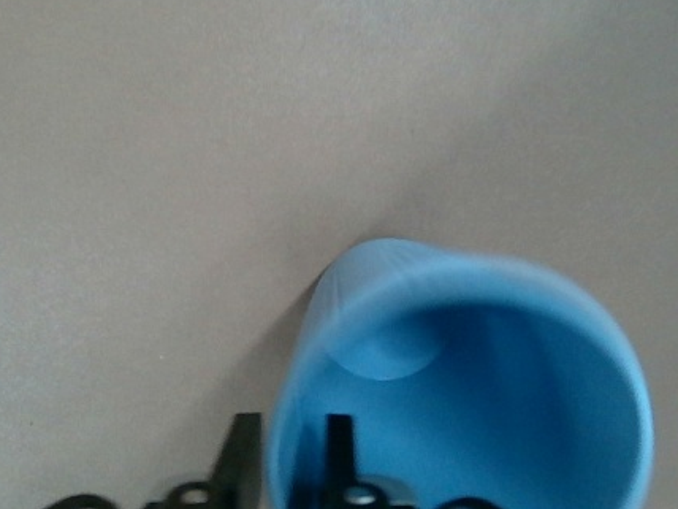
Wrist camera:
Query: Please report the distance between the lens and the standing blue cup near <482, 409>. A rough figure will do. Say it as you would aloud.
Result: one hundred ninety-seven millimetres
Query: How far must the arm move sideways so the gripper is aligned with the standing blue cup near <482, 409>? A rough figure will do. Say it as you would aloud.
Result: fifty-nine millimetres to the right
